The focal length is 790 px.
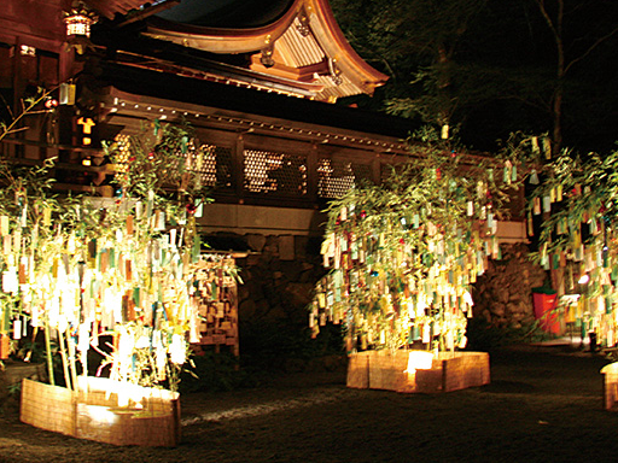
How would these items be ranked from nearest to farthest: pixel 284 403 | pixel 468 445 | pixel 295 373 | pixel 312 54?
pixel 468 445 < pixel 284 403 < pixel 295 373 < pixel 312 54

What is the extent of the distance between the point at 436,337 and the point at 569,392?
2.01 metres

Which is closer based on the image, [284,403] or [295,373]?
[284,403]

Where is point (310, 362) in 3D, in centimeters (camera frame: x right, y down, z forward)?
(1, 223, 1376)

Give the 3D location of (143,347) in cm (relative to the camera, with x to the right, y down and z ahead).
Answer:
(-170, 119, 805)

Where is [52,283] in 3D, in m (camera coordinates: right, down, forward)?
(-2.44, 0.50, 7.38)

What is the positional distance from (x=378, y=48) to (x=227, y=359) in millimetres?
15165

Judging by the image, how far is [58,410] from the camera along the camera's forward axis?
7964 mm

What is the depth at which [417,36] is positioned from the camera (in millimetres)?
21390

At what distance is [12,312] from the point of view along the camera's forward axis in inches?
310

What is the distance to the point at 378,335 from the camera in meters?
12.2

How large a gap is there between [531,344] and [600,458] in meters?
11.9

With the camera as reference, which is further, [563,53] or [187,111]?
[563,53]

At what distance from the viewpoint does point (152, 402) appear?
777 cm

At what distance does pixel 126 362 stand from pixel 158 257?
3.82ft

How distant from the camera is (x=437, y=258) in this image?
449 inches

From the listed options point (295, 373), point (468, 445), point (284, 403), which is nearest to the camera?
point (468, 445)

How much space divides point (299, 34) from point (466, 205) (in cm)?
955

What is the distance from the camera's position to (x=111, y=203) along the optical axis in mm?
10034

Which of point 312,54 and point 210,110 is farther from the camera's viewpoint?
point 312,54

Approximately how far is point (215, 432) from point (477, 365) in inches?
207

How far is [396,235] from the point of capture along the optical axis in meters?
11.5

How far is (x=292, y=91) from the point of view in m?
18.8
